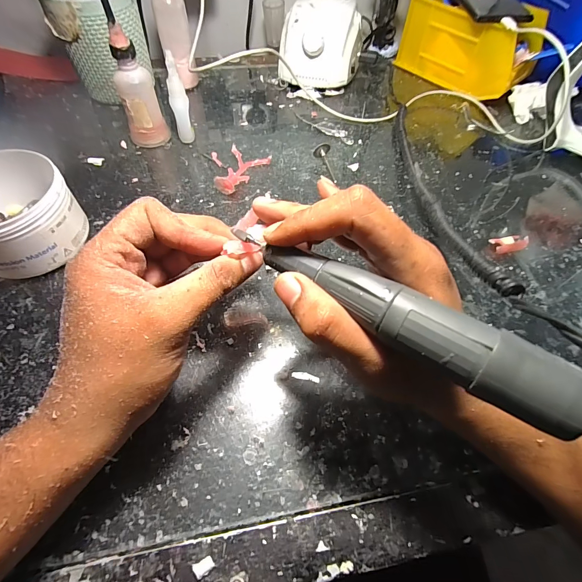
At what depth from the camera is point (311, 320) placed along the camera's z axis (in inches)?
5.64

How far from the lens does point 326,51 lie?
42.8 cm

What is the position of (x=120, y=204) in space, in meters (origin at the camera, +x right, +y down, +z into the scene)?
(-0.171, -0.087, 0.334)

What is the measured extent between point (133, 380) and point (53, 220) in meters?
0.181

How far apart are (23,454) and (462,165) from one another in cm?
45.5

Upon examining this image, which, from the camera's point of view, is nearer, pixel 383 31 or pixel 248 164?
pixel 248 164

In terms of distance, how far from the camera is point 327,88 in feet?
1.489

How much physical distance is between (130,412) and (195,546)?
0.308ft

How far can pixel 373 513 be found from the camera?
20.4 centimetres

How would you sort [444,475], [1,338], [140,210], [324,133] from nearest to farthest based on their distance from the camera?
[140,210]
[444,475]
[1,338]
[324,133]

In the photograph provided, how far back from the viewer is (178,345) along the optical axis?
0.168 metres

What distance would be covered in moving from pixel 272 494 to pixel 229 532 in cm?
3.1

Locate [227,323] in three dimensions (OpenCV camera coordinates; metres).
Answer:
(-0.051, 0.025, 0.267)

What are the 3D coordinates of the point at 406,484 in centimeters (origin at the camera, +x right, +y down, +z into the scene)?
(7.4, 12.4, 21.4)

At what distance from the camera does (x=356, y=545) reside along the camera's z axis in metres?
0.195

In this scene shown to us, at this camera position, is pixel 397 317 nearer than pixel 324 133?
Yes

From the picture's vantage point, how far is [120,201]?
335 millimetres

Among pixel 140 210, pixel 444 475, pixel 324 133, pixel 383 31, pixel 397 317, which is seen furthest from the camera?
pixel 383 31

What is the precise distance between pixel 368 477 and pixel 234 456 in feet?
0.284

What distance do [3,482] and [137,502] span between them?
7.7 centimetres

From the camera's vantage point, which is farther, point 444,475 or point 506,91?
point 506,91

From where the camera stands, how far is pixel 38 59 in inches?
18.35

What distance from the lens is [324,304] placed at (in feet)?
0.476
